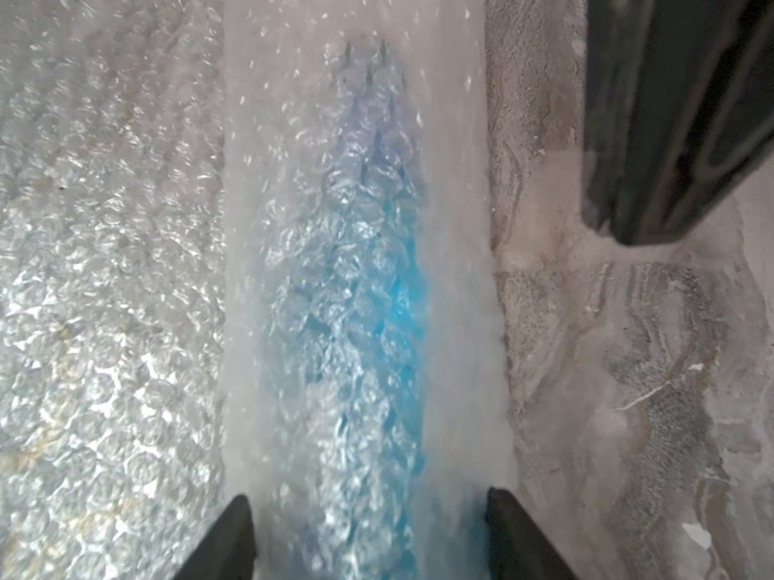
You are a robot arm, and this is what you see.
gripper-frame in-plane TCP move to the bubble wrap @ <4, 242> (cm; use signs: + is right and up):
-13, +3
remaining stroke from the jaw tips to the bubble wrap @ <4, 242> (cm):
7
